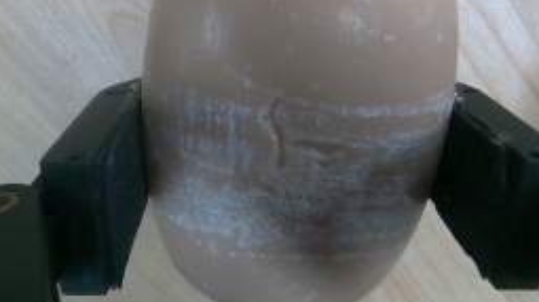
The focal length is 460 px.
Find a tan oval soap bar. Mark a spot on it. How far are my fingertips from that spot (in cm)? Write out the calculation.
Where the fingertips would meet: at (295, 132), depth ≈ 11.2 cm
Tan oval soap bar: at (299, 81), depth ≈ 7.2 cm
Forward = object depth − fingertip depth = 7.2 − 11.2 = -4.0 cm
Right of the fingertips ≈ -0.3 cm
Down from the fingertips ≈ -1.1 cm
Straight-line distance = √(forward² + right² + down²) = √((-4.0)² + (-0.3)² + (-1.1)²) = 4.2 cm
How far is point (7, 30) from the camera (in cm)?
14.9
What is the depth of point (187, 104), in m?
0.077
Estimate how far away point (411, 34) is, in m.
0.072
